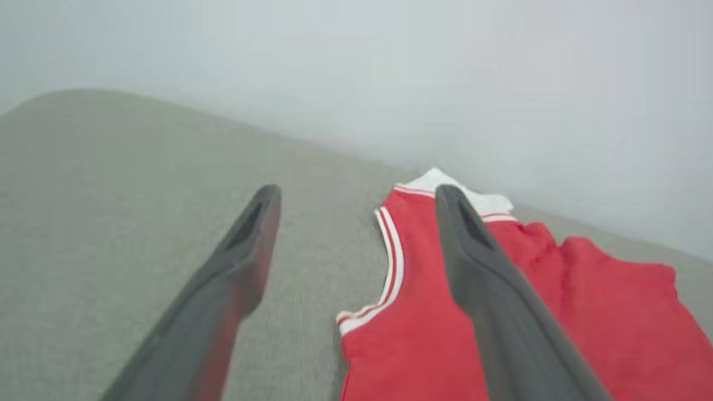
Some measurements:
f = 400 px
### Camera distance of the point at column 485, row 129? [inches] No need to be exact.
25in

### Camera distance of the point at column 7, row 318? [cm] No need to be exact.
23cm

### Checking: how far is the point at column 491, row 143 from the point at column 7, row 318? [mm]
635mm

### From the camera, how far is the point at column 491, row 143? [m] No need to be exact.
0.66m

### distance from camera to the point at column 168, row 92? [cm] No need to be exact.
59cm

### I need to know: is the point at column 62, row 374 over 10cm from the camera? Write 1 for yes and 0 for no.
1

